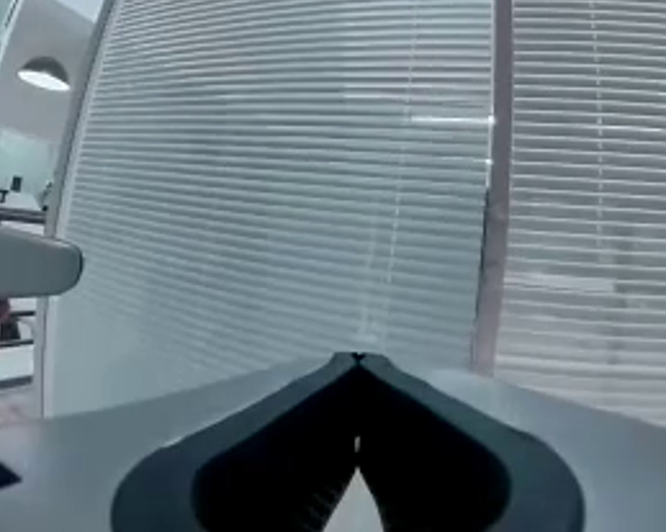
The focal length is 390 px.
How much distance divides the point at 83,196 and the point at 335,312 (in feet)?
2.61

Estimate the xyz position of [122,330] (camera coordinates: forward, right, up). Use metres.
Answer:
(0.912, -0.508, -0.173)

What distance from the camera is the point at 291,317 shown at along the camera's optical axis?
0.74 metres

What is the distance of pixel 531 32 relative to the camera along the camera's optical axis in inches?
21.15

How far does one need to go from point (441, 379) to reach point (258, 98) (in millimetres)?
645

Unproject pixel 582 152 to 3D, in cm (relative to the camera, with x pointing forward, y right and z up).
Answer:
(52.3, 39.3, 16.0)

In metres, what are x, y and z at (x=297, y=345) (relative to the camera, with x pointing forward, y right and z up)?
(0.735, -0.066, -0.148)

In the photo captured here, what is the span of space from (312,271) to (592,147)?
1.718ft

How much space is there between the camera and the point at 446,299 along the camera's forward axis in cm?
63.2

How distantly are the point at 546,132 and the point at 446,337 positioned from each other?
1.217 ft

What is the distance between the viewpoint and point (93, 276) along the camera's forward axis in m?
0.96

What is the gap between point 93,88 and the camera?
0.98 m

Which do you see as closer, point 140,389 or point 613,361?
point 613,361

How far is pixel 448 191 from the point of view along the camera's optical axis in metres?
0.62

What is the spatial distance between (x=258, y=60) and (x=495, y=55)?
50.1 centimetres

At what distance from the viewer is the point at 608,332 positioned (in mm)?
520

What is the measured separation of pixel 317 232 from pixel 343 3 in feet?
1.58

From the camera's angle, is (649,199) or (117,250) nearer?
(649,199)

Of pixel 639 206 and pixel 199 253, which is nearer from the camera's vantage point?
pixel 639 206

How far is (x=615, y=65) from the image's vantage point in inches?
19.15

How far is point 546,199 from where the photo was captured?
549mm
